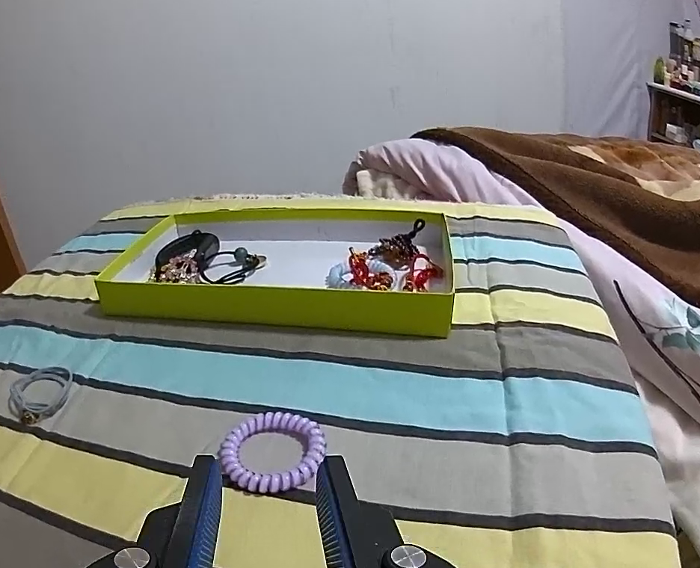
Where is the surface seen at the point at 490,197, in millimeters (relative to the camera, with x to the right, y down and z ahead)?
(202, -126, 629)

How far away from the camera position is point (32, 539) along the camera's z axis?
162 mm

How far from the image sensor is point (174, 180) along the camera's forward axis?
4.415 ft

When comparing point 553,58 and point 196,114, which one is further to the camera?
point 553,58

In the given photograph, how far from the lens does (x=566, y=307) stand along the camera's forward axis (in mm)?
334

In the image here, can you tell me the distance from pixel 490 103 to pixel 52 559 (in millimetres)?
1788

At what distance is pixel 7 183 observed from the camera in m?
1.124

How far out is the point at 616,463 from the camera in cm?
20.7

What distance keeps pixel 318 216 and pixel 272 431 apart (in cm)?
25.2

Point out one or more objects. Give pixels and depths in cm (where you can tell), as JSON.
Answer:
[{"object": "striped cloth", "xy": [418, 398], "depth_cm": 25.9}, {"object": "purple coil hair tie", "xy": [272, 451]}]

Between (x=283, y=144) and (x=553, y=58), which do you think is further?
(x=553, y=58)

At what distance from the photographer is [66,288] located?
39.9cm

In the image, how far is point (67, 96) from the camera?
3.595ft

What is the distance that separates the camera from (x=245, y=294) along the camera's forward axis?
0.314 metres

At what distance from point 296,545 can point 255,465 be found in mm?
51

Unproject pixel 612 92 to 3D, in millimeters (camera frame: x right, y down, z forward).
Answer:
(1246, -921, 1759)

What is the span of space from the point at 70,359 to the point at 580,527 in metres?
0.347
